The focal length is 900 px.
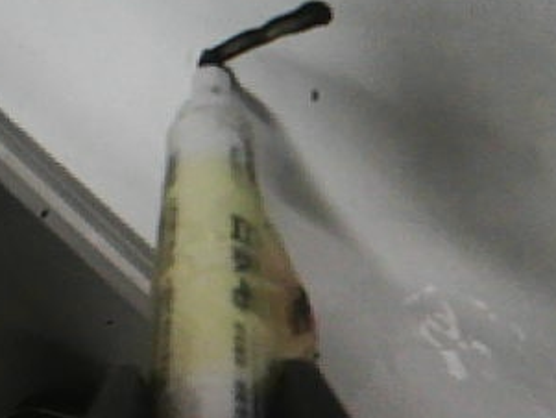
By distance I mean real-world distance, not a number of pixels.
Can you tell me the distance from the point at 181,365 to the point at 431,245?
0.058 m

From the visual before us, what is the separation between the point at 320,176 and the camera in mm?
161

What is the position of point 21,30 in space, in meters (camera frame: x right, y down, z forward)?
(-0.056, -0.039, 0.193)

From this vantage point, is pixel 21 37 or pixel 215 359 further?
pixel 21 37

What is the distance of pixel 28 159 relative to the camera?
217mm

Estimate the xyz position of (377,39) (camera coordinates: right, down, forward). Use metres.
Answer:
(0.015, -0.026, 0.140)

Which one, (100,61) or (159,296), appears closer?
(159,296)

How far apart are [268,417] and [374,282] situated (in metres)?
0.063

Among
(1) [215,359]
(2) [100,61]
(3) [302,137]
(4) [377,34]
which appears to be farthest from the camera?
(2) [100,61]

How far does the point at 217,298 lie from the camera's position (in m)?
0.119

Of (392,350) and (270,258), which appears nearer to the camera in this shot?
(270,258)

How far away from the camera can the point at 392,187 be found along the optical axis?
0.153m

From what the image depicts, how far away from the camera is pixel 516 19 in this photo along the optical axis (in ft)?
0.409

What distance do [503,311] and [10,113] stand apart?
12.4cm

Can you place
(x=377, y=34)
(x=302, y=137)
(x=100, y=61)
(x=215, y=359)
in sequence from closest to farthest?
(x=215, y=359)
(x=377, y=34)
(x=302, y=137)
(x=100, y=61)

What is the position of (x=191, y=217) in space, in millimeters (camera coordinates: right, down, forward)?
(-13, 1, 131)

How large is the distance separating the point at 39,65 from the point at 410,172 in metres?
0.091

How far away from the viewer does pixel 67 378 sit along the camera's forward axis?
107.0 cm

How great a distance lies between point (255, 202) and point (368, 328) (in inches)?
1.86

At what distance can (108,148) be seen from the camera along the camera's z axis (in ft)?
0.642

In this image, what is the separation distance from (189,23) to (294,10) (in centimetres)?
2.4

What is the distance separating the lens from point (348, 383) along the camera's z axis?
185 mm

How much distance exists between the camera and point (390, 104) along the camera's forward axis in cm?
14.4
